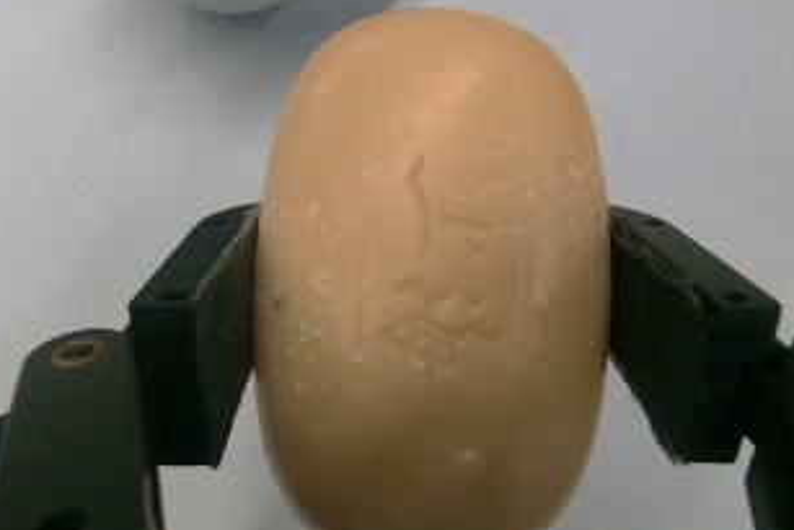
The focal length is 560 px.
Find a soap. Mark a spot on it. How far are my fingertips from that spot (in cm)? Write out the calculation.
Where the fingertips would meet: pixel (418, 234), depth ≈ 10.8 cm
Soap: pixel (433, 249), depth ≈ 7.6 cm
Forward = object depth − fingertip depth = 7.6 − 10.8 = -3.2 cm
Right of the fingertips ≈ 0.1 cm
Down from the fingertips ≈ 0.3 cm
Straight-line distance = √(forward² + right² + down²) = √((-3.2)² + 0.1² + 0.3²) = 3.2 cm
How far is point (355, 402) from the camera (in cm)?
7.5
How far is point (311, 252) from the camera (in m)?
0.078
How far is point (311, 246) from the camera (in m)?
0.078
